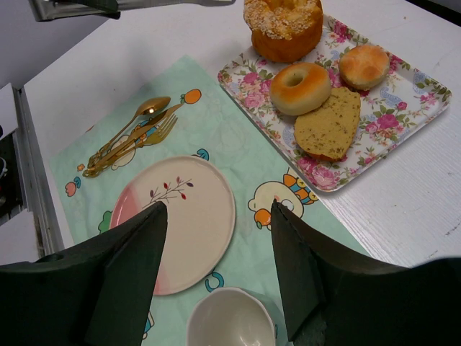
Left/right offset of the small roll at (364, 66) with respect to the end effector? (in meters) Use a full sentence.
The horizontal offset in the image from the tool tip to the small roll at (364, 66) is 0.187 meters to the right.

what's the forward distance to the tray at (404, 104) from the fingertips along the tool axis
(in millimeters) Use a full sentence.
To be level with the tray at (404, 104), the gripper must still advance 239 millimeters.

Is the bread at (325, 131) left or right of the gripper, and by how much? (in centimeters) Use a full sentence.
I need to move sideways to line up with the bread at (325, 131), and the move is 13.2 centimeters to the right.

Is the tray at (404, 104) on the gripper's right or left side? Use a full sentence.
To center on the tray at (404, 104), the arm must translate right.

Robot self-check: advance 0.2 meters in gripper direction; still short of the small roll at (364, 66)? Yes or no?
yes

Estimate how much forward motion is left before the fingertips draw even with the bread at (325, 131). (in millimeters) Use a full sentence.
The approach-axis offset between the TCP and the bread at (325, 131) is 205 millimeters.

